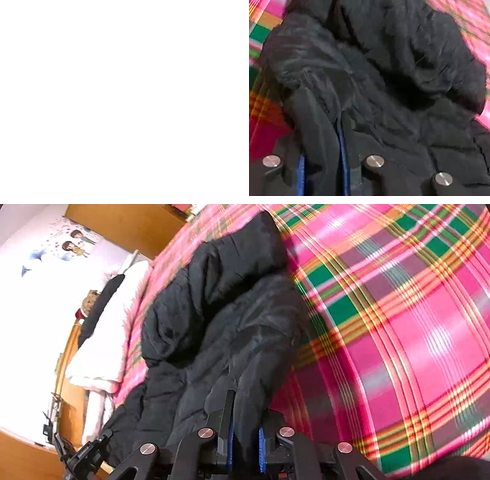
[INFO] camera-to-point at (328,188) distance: 91 mm.
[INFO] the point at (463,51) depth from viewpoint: 457 mm.
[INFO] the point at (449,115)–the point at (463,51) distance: 141 mm.
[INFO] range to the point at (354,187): 79 mm.
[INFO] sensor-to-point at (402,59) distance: 336 mm.
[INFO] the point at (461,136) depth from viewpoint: 404 mm.
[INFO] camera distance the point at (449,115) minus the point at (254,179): 359 mm.
